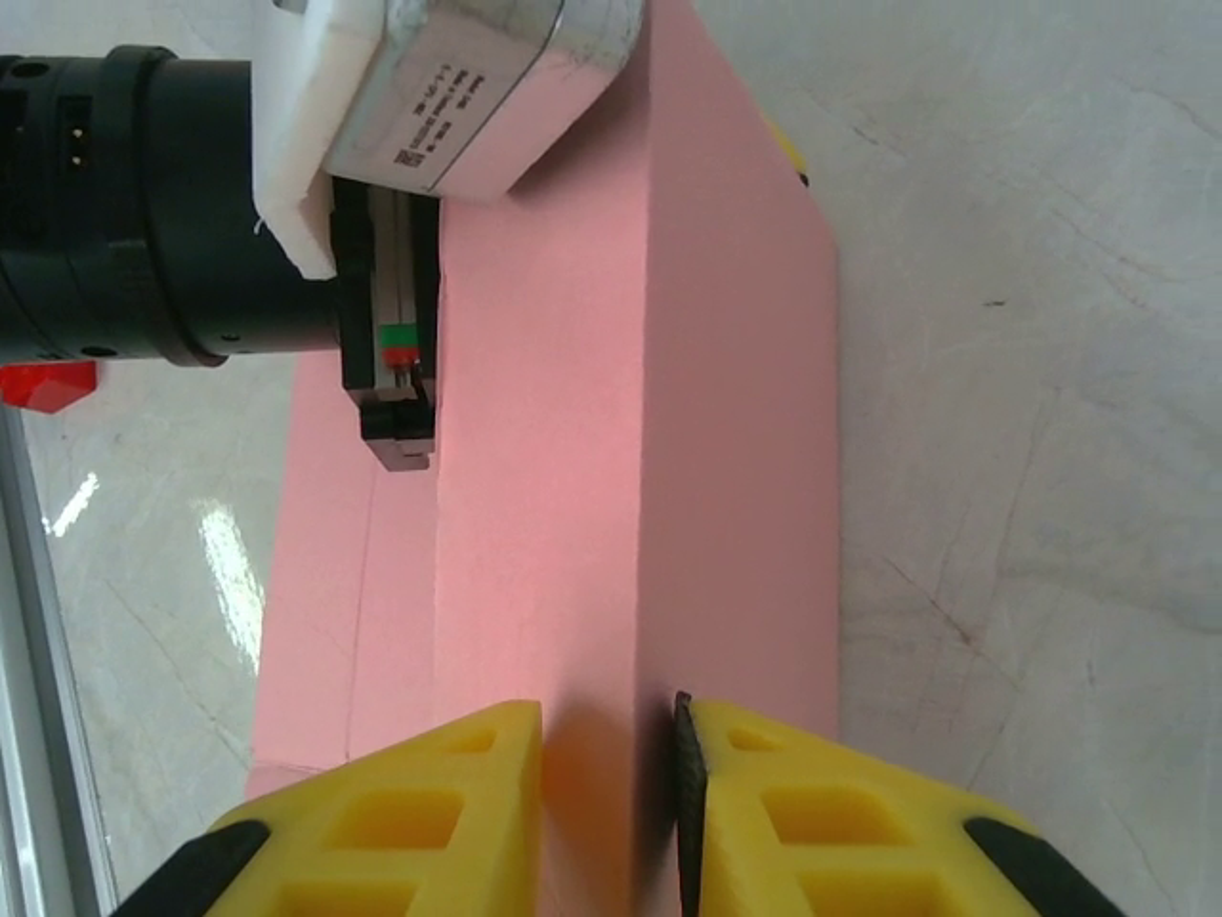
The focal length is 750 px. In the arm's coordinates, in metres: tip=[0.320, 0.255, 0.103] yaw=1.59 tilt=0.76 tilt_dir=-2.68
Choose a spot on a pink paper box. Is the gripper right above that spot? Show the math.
Pink paper box: at (617, 535)
Where the gripper would land: (614, 744)
Offset right in the image ≈ 0.003 m
Offset up in the image ≈ 0.025 m
Image right, in the arm's axes = (cos(yaw), sin(yaw)) = (cos(1.59), sin(1.59)) = (-0.019, 1.000)
Image up, in the arm's axes = (-sin(yaw), cos(yaw)) = (-1.000, -0.019)
Move = offset right * image right + offset up * image up = 0.003 * (-0.019, 1.000) + 0.025 * (-1.000, -0.019) = (-0.025, 0.003) m
New position = tip + move = (0.320, 0.255) + (-0.025, 0.003) = (0.295, 0.258) m
Distance to move = sqrt((-0.025)^2 + 0.003^2) = 0.025 m
Lined up (within 0.02 m)? 0.025 >= 0.02, so no
